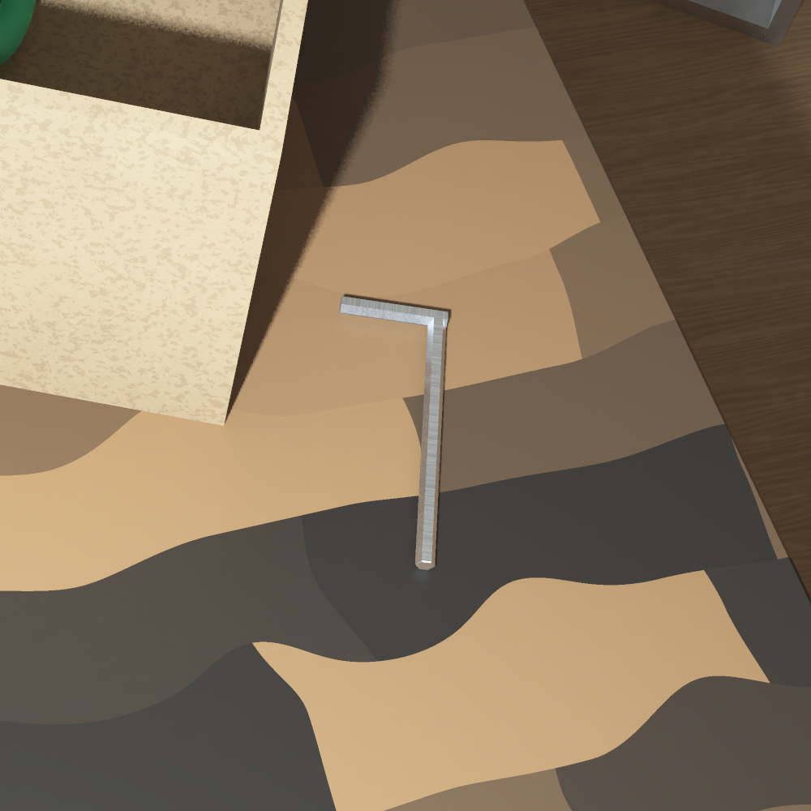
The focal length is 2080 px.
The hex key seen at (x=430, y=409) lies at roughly 58.2 centimeters from the camera.
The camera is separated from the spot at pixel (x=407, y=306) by 60.0 centimeters.
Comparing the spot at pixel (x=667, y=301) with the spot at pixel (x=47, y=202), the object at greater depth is the spot at pixel (x=667, y=301).
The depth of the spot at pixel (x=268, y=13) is 65.2 centimeters.
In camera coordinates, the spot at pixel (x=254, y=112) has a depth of 62.9 centimeters.
